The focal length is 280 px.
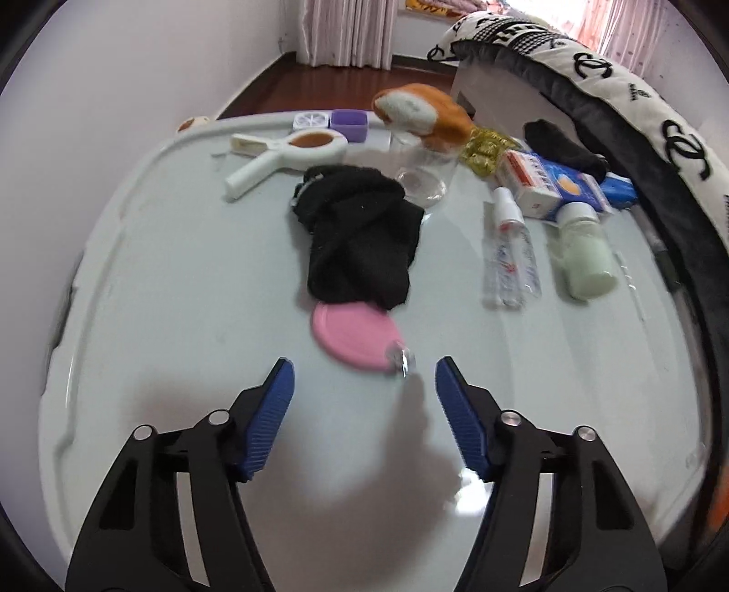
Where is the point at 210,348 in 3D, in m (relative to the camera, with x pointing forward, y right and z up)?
(0.123, -0.077, -0.027)

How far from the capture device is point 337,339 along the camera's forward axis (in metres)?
0.13

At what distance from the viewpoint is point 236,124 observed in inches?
8.24

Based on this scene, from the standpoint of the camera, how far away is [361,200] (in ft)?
0.43

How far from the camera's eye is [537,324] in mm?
149

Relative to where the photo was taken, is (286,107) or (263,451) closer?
(263,451)

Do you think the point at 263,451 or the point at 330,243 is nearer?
the point at 263,451

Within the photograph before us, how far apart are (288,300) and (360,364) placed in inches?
1.96

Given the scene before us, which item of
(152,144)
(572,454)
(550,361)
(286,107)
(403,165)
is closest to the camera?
(572,454)

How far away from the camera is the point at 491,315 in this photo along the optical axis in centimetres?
14.8

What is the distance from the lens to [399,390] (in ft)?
0.41

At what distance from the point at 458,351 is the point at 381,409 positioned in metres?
0.05

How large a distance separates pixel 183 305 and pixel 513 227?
8.00 inches

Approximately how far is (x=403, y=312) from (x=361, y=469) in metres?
0.08

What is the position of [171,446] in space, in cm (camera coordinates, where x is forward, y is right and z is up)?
(6.1, -6.0, -4.6)

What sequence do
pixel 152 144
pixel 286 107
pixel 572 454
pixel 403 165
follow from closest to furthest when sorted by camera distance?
1. pixel 572 454
2. pixel 403 165
3. pixel 152 144
4. pixel 286 107

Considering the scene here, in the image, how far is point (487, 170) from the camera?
0.21 metres

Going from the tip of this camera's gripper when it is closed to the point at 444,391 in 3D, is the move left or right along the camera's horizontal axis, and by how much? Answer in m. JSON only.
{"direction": "right", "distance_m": 0.031}

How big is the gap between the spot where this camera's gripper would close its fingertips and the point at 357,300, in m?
0.03

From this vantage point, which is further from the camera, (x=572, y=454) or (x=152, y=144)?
(x=152, y=144)

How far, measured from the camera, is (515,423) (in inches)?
2.69

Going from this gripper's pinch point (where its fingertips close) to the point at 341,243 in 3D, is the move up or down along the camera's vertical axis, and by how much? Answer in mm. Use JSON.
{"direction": "up", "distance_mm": 58}

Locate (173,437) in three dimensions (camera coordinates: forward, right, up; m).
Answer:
(0.065, -0.061, -0.045)

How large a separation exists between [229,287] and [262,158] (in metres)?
0.09

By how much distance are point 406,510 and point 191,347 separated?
0.13 metres

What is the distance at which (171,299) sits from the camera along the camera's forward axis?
132mm

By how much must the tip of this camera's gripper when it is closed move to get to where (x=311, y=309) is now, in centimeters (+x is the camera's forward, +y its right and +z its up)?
(0.9, -2.7, 2.7)
